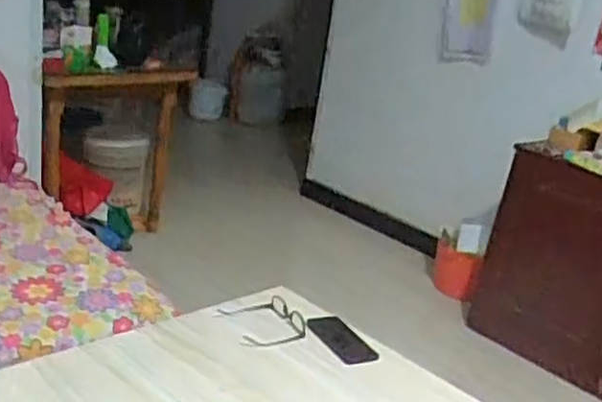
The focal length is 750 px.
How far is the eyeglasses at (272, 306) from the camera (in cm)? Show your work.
Edge pixels: (216, 310), (306, 335)
True size ≈ 19.3 cm
Size in the image = √((306 − 216)² + (335 − 310)²) = 93 px
Depth = focal length × true size / size in the image = 750 × 19.3 / 93 = 155.6 cm
